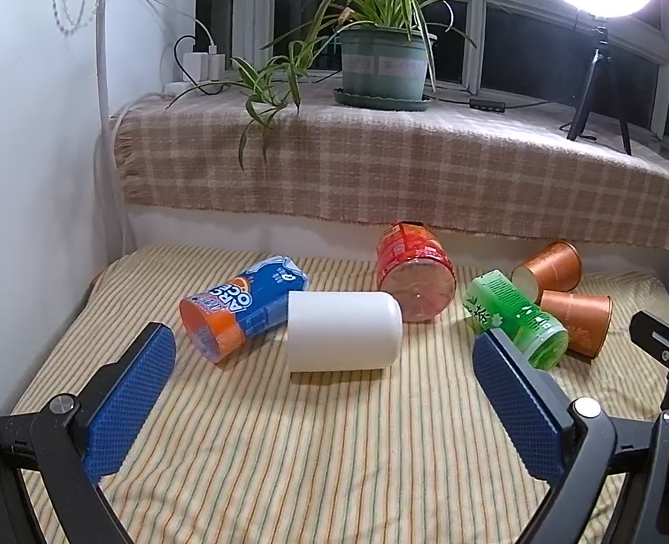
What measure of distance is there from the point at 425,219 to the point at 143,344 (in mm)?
411

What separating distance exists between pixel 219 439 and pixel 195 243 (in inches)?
12.69

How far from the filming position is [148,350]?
0.091m

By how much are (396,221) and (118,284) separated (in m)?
0.371

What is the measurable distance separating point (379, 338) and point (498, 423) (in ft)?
0.449

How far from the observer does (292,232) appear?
1.591 ft

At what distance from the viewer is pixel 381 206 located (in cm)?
44.7

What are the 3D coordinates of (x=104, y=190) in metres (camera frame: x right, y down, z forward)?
(-0.332, -0.109, 0.440)

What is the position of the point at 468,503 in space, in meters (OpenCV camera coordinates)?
(0.100, 0.176, 0.218)

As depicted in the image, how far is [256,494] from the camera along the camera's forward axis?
223 millimetres

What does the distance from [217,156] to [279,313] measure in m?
0.221

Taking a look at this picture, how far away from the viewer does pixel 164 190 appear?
0.456m

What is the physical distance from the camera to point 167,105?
0.441 m

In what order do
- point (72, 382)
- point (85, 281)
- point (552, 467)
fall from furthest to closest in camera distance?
1. point (85, 281)
2. point (72, 382)
3. point (552, 467)

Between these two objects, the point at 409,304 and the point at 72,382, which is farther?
the point at 409,304

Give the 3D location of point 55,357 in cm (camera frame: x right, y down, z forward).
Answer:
(-29.1, 10.2, 29.5)

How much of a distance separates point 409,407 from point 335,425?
2.62 inches

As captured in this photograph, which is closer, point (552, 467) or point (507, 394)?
point (552, 467)

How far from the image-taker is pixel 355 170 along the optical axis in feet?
1.392

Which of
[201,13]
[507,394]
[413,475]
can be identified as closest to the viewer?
[507,394]

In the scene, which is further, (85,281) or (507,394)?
(85,281)

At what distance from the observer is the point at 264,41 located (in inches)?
37.53

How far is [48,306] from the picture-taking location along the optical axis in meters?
0.354
